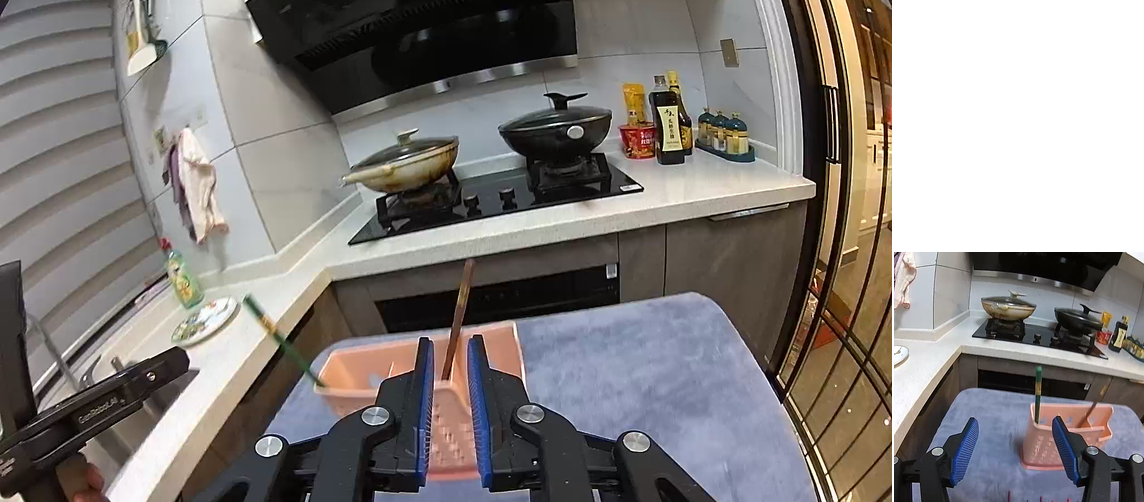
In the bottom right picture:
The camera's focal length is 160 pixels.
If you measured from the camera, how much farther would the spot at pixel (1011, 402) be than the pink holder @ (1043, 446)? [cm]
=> ~23.0 centimeters
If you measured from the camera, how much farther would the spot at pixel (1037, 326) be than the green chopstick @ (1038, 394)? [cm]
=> ~90.5 centimeters
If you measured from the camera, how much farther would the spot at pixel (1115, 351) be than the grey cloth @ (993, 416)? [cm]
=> ~57.1 centimeters
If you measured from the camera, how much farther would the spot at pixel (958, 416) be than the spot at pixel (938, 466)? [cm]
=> ~35.9 centimeters
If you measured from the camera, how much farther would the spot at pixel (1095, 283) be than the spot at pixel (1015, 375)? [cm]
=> ~14.3 centimeters
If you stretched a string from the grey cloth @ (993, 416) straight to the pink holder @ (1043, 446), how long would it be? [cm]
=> ~20.4 centimeters
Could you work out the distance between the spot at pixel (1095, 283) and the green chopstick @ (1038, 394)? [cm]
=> ~111.1 centimeters
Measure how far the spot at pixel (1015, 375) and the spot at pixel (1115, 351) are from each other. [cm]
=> ~78.1 centimeters
